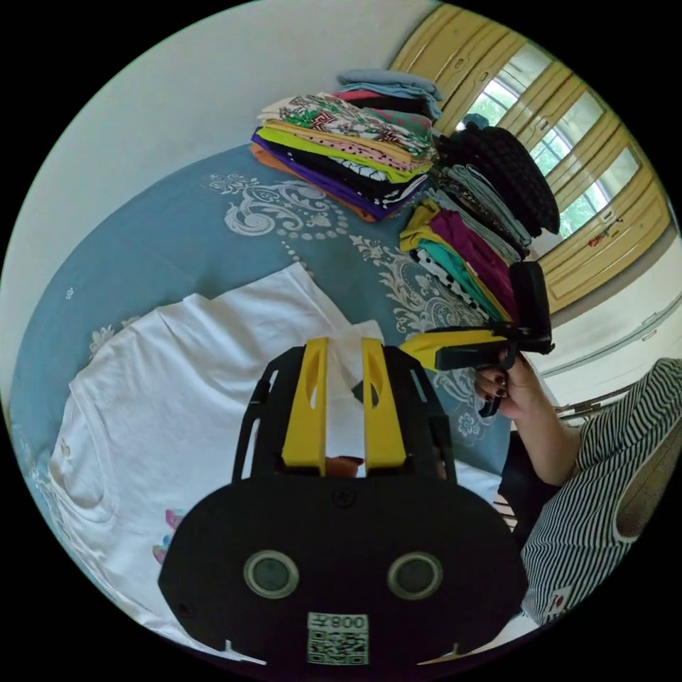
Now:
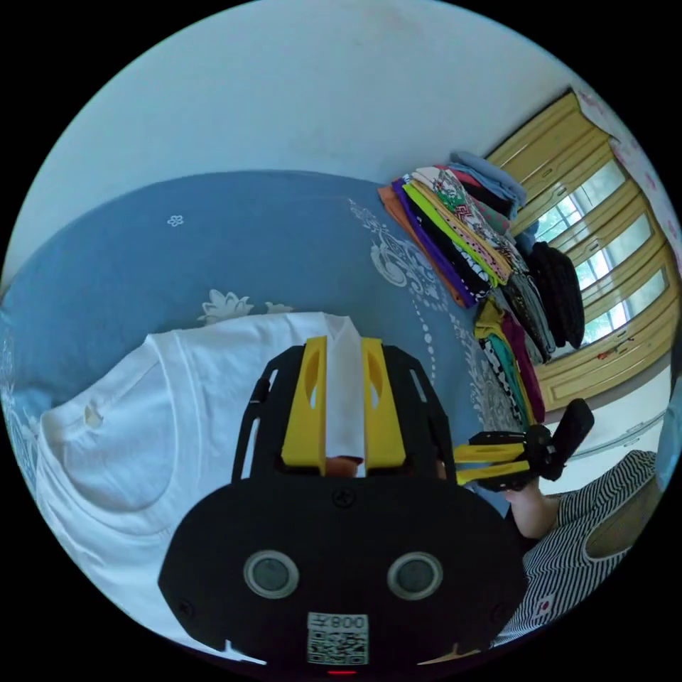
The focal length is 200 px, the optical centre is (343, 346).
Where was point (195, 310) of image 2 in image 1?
[87, 352]
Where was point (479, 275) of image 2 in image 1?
[371, 178]
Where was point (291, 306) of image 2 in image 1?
[137, 314]
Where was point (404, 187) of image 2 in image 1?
[259, 132]
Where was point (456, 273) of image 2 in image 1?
[349, 189]
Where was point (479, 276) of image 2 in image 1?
[373, 178]
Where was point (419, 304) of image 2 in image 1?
[293, 242]
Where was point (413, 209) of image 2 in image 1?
[275, 147]
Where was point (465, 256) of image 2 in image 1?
[348, 165]
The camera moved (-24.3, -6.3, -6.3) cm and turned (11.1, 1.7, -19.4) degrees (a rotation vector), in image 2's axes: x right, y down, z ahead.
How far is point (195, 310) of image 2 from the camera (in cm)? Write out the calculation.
In image 1: (87, 352)
Lens distortion: too large to triangulate
Depth ~ 22.3 cm
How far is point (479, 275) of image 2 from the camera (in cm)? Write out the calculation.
In image 1: (371, 178)
Lens distortion: too large to triangulate
Depth ~ 51.0 cm
